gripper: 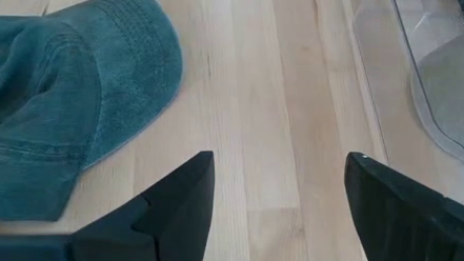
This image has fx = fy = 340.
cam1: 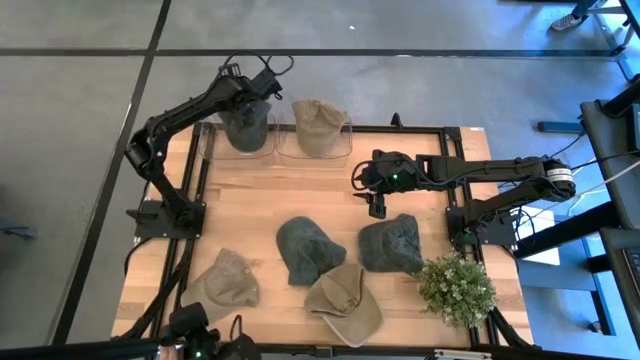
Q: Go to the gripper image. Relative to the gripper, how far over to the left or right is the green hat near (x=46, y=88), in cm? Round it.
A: 17 left
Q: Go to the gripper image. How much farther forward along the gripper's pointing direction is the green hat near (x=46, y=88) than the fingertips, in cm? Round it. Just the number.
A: 16
